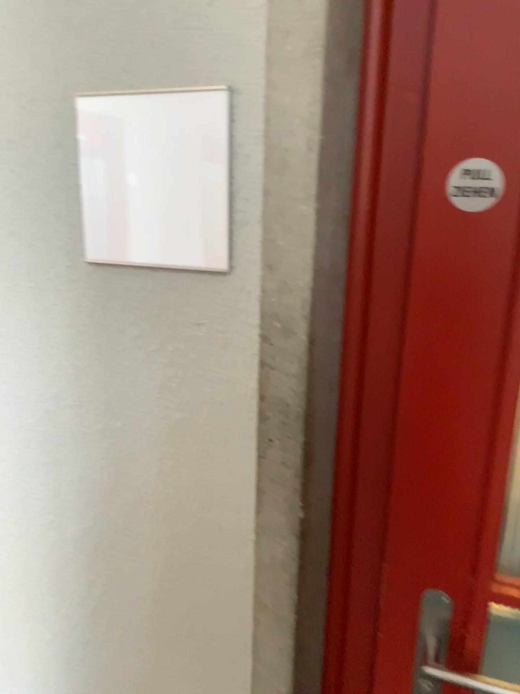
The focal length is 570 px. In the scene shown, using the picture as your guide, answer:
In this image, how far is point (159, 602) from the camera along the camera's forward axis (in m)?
0.89

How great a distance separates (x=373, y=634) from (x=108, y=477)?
461 mm

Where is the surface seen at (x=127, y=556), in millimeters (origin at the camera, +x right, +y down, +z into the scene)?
(-204, 336, 891)

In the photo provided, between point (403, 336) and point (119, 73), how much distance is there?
483mm

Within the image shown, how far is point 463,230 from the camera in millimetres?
667

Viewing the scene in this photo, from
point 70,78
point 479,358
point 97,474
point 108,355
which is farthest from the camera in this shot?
point 97,474

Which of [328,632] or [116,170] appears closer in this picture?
[116,170]

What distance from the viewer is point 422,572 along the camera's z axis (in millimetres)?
781

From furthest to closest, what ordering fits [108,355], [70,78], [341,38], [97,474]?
[97,474], [108,355], [70,78], [341,38]

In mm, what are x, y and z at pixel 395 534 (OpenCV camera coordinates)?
(187, 266, 786)

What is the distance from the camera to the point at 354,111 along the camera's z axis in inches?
25.5

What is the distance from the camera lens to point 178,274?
75cm

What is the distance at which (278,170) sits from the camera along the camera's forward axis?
64cm

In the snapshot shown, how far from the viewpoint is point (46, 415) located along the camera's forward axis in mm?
883

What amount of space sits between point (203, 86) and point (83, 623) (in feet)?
2.79

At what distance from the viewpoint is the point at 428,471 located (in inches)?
29.5

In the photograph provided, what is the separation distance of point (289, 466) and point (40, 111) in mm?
569

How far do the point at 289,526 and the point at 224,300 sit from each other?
0.98ft

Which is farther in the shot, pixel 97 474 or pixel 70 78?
pixel 97 474

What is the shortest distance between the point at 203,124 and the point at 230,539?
55 cm

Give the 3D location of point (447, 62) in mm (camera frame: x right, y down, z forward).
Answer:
(206, -304, 630)

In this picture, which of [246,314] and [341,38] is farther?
[246,314]

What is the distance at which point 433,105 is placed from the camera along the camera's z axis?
0.64 m
